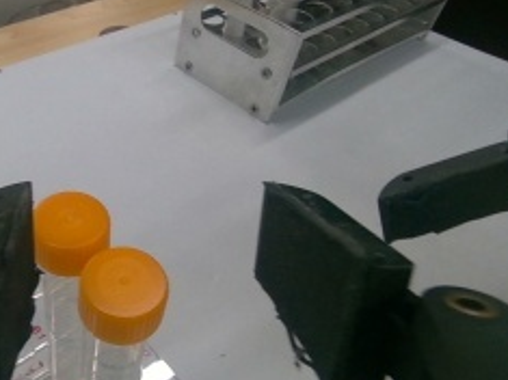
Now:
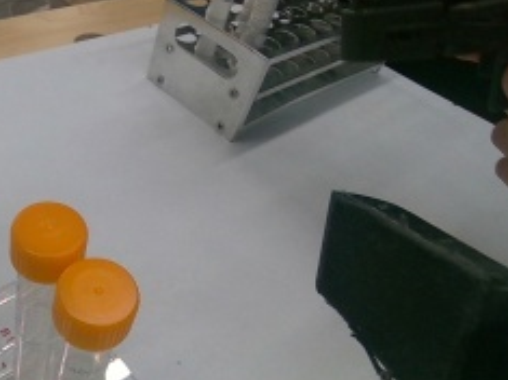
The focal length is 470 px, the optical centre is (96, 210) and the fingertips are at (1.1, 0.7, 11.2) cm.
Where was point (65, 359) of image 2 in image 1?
[97, 354]
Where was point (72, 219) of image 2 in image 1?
[93, 208]
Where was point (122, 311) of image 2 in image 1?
[150, 302]
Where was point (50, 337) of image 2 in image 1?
[83, 333]
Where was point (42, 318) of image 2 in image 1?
[74, 313]
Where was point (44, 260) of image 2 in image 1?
[66, 252]
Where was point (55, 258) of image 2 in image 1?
[76, 249]
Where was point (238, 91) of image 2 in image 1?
[271, 71]
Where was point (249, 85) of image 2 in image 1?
[282, 63]
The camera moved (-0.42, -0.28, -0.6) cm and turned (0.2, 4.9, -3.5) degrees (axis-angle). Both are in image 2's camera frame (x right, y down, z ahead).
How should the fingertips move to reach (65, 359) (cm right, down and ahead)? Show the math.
Match in image 1: (97, 354)
Lens distortion: small
With the camera's turn undone = (97, 354) rotated by (-0.2, -4.9, 3.5) degrees = (48, 355)
Parallax in x = 48 - 65 = -17 px
Pixels from centre = 48 - 96 = -48 px
Depth = (focal length * move right - pixels from centre * move ahead) / parallax = (470 * (-0.42) - (-48) * (-0.6)) / (-17) = (-197.4 - 28.8) / (-17) = -226.2 / (-17) = 13.3 cm
Right of the camera = (x - centre x) * depth / focal length = (65 - 96) * 13.3 / 470 = -0.9 cm
Down from the camera = (y - centre y) * depth / focal length = (359 - 210) * 13.3 / 470 = 4.2 cm
From the fingertips = (right, down, depth) - fingertips = (-0.9, 4.2, 13.3) - (1.1, 0.7, 11.2) = (-2.0, 3.5, 2.1) cm
Between the fingers? no
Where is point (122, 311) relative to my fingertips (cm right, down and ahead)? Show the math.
Match in image 1: (150, 302)
Lens distortion: small
With the camera's turn undone = (150, 302) rotated by (-0.2, -4.9, 3.5) degrees = (104, 305)
Parallax in x = 104 - 122 = -18 px
Pixels from centre = 104 - 96 = 8 px
Depth = (focal length * move right - pixels from centre * move ahead) / parallax = (470 * (-0.42) - 8 * (-0.6)) / (-18) = (-197.4 - (-4.8)) / (-18) = -192.6 / (-18) = 10.7 cm
Right of the camera = (x - centre x) * depth / focal length = (122 - 96) * 10.7 / 470 = 0.6 cm
Down from the camera = (y - centre y) * depth / focal length = (311 - 210) * 10.7 / 470 = 2.3 cm
From the fingertips = (right, down, depth) - fingertips = (0.6, 2.3, 10.7) - (1.1, 0.7, 11.2) = (-0.5, 1.6, -0.5) cm
Between the fingers? maybe
